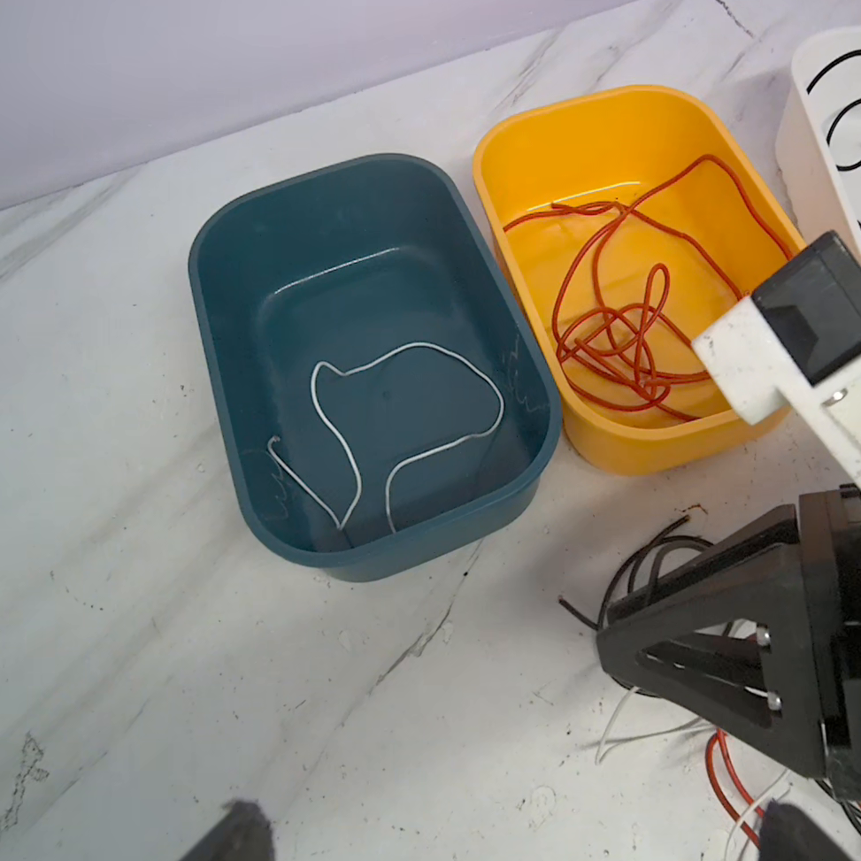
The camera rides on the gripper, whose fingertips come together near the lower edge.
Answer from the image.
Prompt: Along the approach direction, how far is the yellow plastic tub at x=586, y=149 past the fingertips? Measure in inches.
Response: 16.4 inches

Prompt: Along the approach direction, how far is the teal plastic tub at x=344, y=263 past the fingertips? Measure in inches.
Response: 15.1 inches

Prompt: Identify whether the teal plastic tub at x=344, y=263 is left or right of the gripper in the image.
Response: left

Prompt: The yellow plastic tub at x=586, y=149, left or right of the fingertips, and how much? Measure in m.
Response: 0.052 metres to the right

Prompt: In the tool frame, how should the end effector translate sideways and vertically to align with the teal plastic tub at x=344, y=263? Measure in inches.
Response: 4.6 inches to the left / 1.5 inches up

